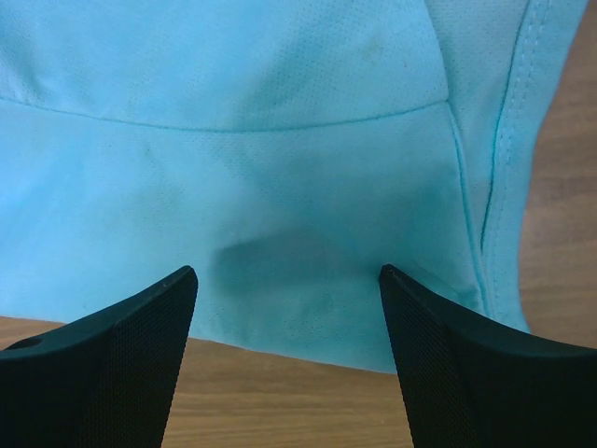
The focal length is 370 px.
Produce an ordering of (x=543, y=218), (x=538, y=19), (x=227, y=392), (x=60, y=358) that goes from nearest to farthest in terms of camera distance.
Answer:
1. (x=60, y=358)
2. (x=538, y=19)
3. (x=543, y=218)
4. (x=227, y=392)

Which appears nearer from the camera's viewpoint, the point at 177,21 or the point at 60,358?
the point at 60,358

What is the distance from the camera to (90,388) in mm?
75

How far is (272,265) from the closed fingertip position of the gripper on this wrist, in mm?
11

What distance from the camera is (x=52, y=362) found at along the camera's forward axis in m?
0.064

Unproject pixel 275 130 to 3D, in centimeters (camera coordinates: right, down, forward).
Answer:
(-1.0, -3.6, 13.9)

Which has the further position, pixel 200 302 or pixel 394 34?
pixel 200 302

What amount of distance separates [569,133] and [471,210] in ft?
0.132

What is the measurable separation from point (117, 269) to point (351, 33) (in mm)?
144

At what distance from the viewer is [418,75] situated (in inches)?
4.83

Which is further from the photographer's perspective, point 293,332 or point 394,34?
point 293,332

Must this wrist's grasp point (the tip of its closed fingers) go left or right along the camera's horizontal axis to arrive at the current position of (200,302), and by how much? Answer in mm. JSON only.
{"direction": "left", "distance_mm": 41}

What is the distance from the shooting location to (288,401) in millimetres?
185

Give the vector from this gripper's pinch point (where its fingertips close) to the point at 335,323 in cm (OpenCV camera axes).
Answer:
(2.1, 2.3, 1.2)

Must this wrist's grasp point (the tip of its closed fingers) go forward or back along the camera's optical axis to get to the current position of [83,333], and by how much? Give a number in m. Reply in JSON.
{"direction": "back", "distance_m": 0.067}

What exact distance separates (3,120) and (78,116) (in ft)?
0.119

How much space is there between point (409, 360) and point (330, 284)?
0.171 feet

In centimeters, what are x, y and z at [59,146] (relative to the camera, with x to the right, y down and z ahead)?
(-10.5, -3.5, 15.7)

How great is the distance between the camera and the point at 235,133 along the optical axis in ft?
0.465

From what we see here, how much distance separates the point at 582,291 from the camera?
0.139 metres

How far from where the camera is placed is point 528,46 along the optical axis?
0.115 metres

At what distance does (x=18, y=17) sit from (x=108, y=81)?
40 mm

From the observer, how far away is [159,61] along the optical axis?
13.7 cm

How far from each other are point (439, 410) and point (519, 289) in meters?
0.080

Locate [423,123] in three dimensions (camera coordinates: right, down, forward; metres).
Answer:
(0.043, -0.036, 0.128)

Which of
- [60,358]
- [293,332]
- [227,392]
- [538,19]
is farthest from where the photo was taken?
[227,392]

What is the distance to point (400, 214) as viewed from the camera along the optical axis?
140 millimetres
